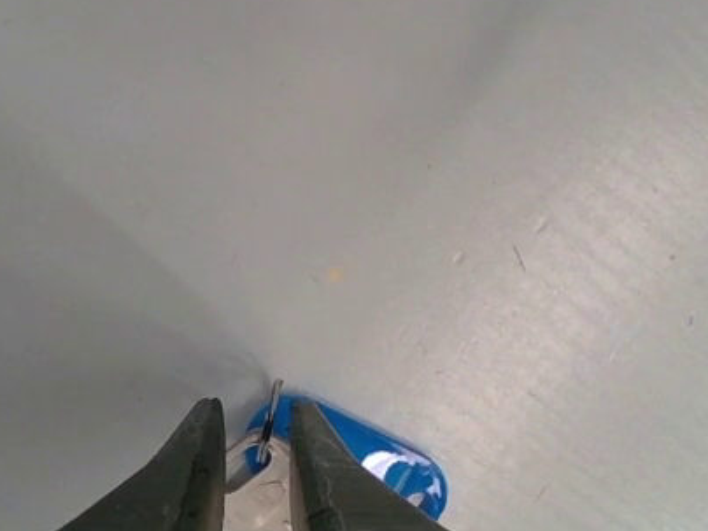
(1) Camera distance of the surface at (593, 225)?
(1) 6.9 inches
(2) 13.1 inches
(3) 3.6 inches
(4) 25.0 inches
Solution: 1
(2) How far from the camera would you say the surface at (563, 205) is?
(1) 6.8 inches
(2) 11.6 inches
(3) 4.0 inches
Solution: 1
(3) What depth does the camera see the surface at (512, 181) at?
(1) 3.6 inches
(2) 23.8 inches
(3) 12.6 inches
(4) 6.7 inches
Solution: 4
